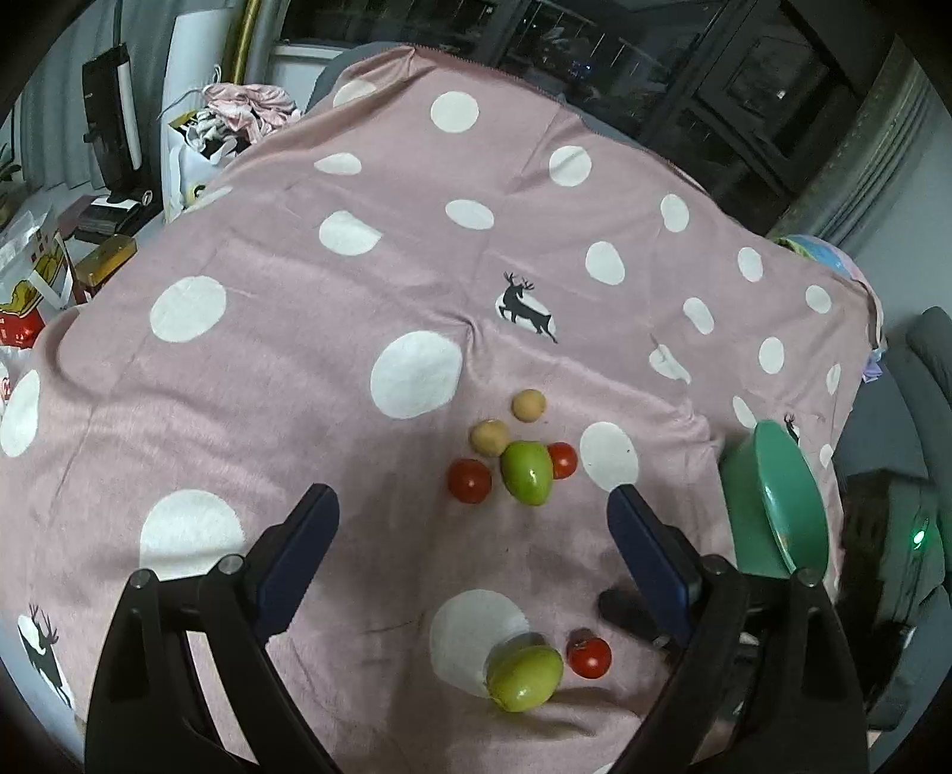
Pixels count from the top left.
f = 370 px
- estimated width of the green oval fruit at (527, 463) (cm): 3.4
- estimated depth of the green oval fruit at (527, 463) (cm): 23.0
- the red cherry tomato at (467, 477) width, estimated (cm): 2.7
- the pink spotted cloth at (322, 323) range from camera (cm): 25.6
- the green bowl camera distance (cm): 23.0
